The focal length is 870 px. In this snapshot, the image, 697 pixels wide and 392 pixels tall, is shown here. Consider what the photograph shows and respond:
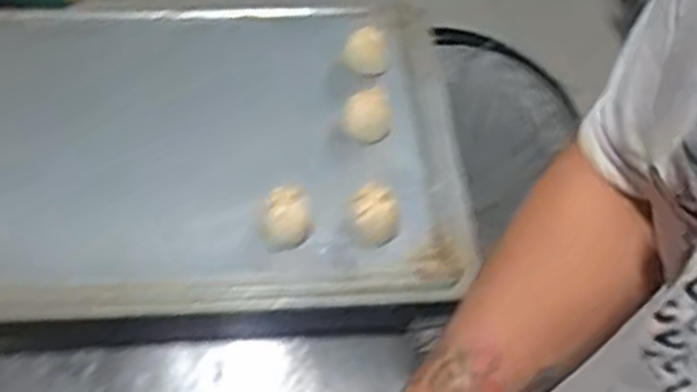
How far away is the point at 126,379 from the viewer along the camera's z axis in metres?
0.665

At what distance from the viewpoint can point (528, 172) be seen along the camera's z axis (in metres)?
1.398

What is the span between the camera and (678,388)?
362mm

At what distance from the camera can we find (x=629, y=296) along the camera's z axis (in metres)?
0.499

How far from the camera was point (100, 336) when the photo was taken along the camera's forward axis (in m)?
0.688

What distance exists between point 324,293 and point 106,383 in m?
0.181

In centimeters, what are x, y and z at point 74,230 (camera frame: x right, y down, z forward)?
(-21.5, 2.7, 68.3)

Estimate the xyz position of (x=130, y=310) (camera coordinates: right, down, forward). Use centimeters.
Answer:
(-16.0, 8.4, 63.9)

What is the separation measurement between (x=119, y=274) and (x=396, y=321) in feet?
0.722

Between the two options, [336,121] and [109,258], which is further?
[336,121]

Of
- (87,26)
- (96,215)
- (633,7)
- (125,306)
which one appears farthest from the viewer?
(633,7)

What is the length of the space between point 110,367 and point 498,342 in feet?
1.072

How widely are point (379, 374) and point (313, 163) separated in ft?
0.620

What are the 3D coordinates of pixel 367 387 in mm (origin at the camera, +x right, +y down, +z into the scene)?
(15, 149, 673)

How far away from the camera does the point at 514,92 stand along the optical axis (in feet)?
4.272

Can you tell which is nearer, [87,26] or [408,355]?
[408,355]

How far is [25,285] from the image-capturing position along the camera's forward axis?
0.635m

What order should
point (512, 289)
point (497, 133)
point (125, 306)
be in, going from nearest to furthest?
point (512, 289) < point (125, 306) < point (497, 133)

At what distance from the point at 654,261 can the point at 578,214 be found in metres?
0.051

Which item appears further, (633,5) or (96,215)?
(633,5)

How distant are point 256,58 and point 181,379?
311 millimetres

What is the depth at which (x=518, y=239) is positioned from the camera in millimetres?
518

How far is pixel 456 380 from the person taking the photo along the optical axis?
489 mm
